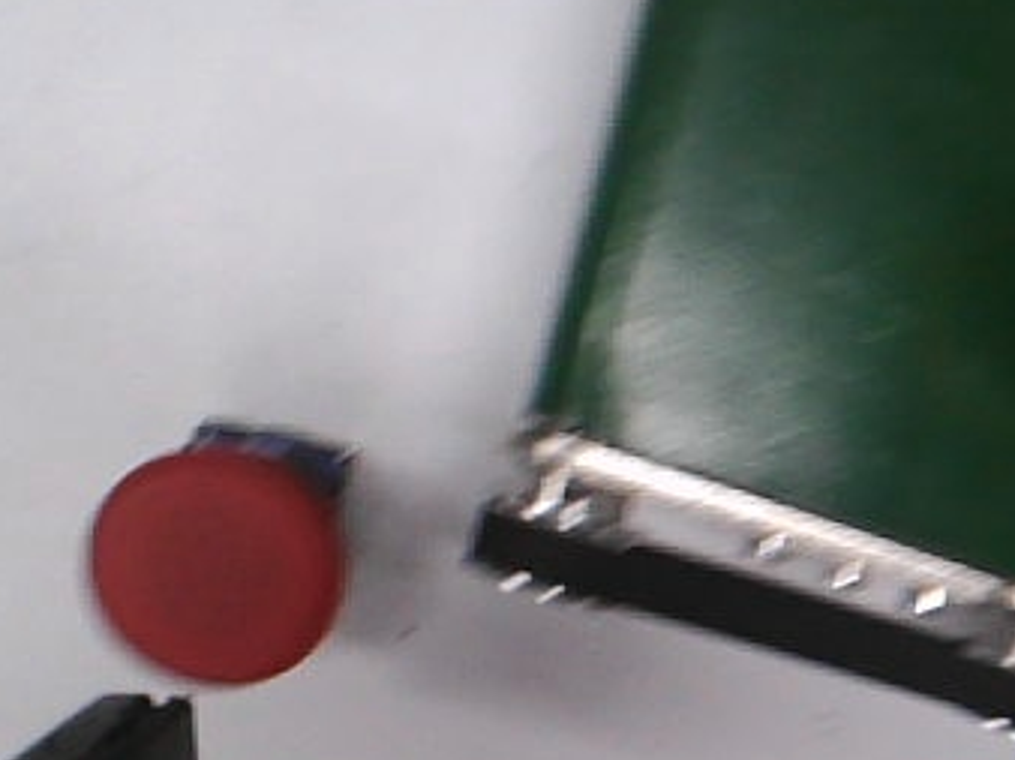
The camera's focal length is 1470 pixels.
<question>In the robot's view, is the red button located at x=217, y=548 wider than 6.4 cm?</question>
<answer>no</answer>
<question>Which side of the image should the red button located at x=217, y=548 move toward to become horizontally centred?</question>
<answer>right</answer>
